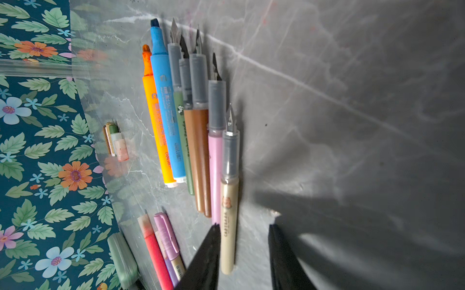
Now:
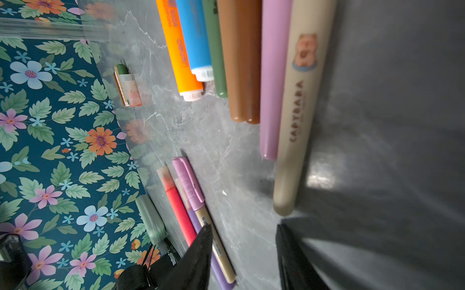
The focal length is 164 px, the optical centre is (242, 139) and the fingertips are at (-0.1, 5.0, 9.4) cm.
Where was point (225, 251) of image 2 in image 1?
out of view
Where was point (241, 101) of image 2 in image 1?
[201, 204]
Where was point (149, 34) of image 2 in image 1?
[143, 122]
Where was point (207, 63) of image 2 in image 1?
[183, 175]
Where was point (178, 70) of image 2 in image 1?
[163, 164]
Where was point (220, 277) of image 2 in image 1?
out of view
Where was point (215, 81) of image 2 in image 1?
[188, 186]
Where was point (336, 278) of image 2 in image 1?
out of view
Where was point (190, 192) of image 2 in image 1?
[168, 244]
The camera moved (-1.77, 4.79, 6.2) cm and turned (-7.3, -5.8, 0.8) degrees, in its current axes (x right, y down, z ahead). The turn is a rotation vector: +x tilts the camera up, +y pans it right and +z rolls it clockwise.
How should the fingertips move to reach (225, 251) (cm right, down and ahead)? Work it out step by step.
In image 1: out of view, so can't triangulate
Depth: about 17.6 cm
Right of the camera: about -1.9 cm
Down from the camera: about 11.3 cm
Offset = (right, down, depth) - fingertips = (-1.9, 11.3, 17.6) - (-0.1, 5.0, 9.4) = (-1.8, 6.3, 8.2) cm
Would closing now pinch that exact spot? no
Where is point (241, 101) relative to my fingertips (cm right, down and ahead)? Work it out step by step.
In image 1: (201, 204)
Lens distortion: small, but non-square pixels can throw off triangulation
Depth: about 7.6 cm
Right of the camera = (x - centre x) * depth / focal length = (241 - 242) * 7.6 / 164 = 0.0 cm
Down from the camera = (y - centre y) * depth / focal length = (101 - 139) * 7.6 / 164 = -1.8 cm
Offset = (right, down, depth) - fingertips = (0.0, -1.8, 7.6) - (-0.1, 5.0, 9.4) = (0.1, -6.8, -1.8) cm
Would closing now pinch that exact spot? no
